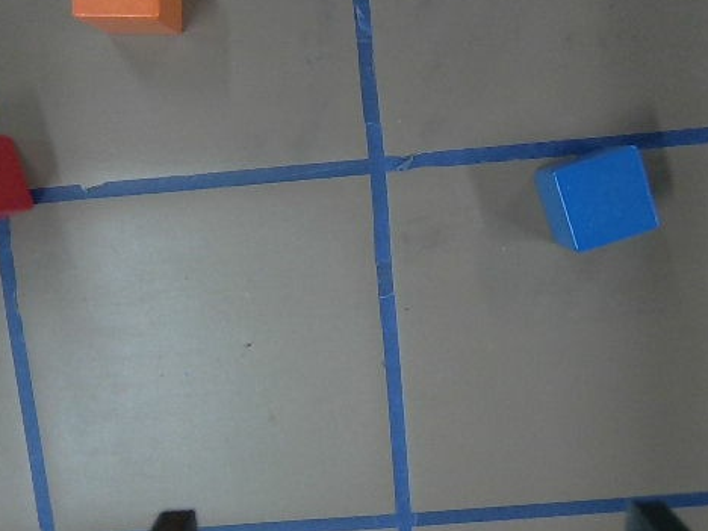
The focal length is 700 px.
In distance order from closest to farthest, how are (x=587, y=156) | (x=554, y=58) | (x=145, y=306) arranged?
(x=587, y=156) → (x=554, y=58) → (x=145, y=306)

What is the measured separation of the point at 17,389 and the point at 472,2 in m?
0.389

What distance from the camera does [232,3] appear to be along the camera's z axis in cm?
43.6

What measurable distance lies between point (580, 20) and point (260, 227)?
0.775 feet

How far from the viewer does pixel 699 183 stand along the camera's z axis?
442mm

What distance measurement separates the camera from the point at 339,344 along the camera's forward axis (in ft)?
1.518

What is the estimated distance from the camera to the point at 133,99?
0.446 m

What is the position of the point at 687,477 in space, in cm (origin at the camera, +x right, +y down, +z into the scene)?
(22.3, 14.2, 46.8)

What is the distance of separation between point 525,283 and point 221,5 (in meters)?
0.259

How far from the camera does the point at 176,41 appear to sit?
440 mm

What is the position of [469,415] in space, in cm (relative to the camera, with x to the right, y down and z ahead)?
(7.7, 9.9, 46.7)

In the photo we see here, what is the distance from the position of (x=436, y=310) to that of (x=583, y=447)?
135 mm

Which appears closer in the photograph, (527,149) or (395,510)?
(527,149)

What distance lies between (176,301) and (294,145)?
128 millimetres

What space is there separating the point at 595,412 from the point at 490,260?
123 mm

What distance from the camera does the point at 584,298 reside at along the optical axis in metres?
0.454

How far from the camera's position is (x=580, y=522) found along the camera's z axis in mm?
474

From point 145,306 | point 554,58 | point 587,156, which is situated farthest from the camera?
point 145,306

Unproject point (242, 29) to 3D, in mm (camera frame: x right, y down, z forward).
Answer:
(-69, -147, 438)

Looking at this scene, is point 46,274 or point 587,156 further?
point 46,274

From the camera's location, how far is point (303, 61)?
439 mm

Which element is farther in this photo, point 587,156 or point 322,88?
point 322,88

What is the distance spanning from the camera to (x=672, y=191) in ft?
1.455
